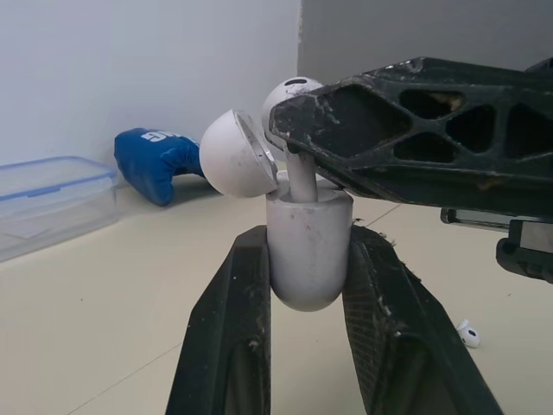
From where the picture was taken, the surface at 117,125 is about 562 mm away.
The actual distance between the earbud case at 308,280 and the surface at 357,187 is close to 24 mm.
Looking at the surface at 298,244 and the surface at 313,19, the camera sits closer to the surface at 298,244.
